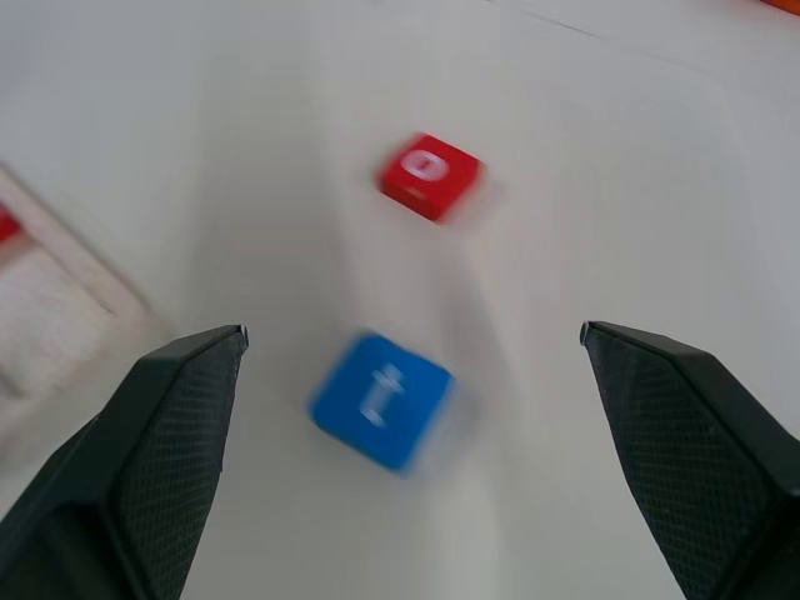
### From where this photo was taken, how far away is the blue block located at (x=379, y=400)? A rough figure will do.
5 in.

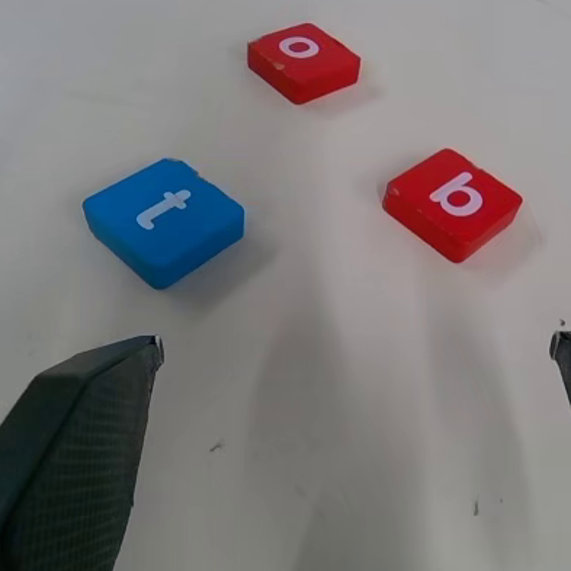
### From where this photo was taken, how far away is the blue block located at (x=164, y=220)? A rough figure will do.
6 in.

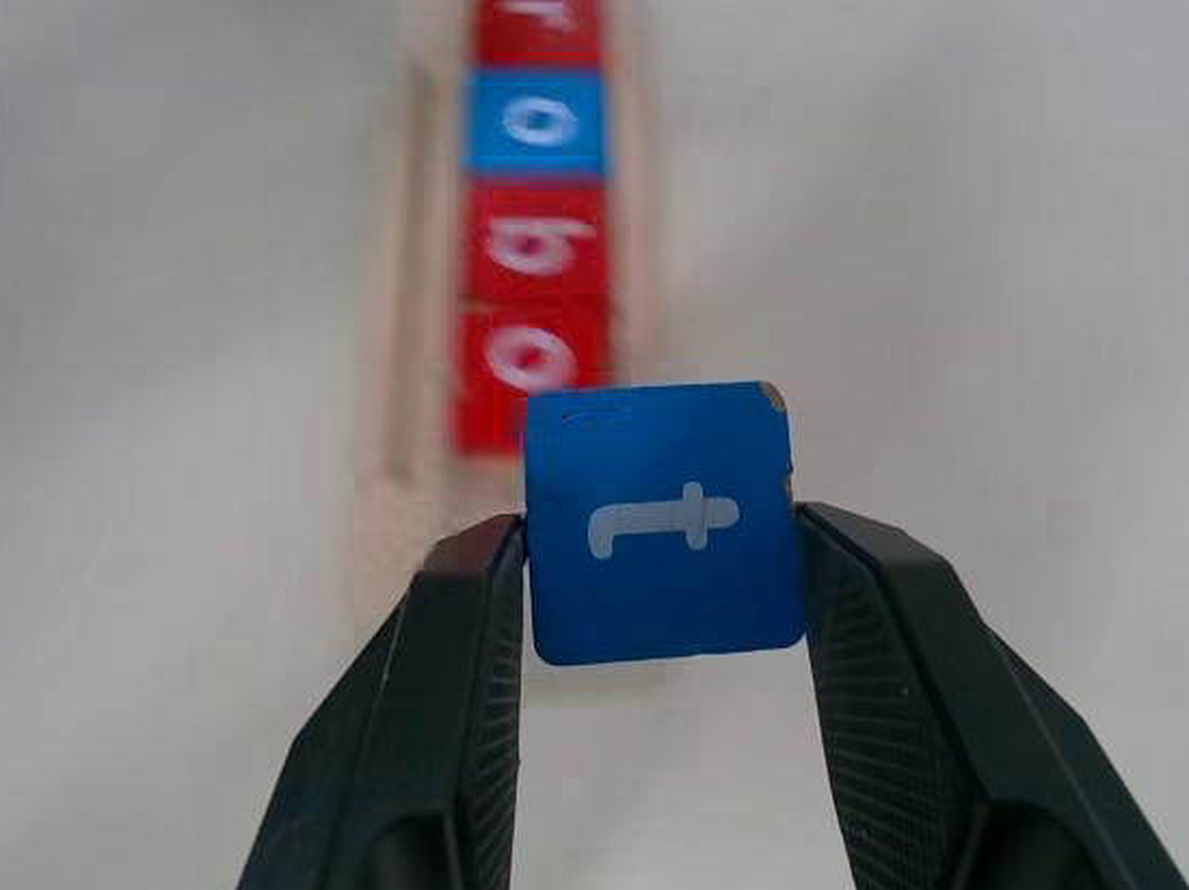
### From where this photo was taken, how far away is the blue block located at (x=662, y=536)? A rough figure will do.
4 in.

